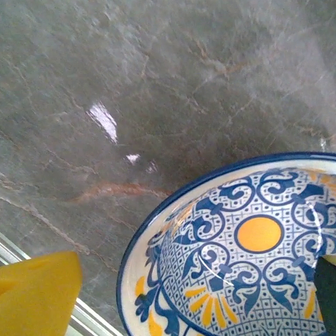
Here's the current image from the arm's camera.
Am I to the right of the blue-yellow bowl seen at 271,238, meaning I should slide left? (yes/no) No
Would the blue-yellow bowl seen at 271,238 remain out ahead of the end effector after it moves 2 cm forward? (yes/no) Yes
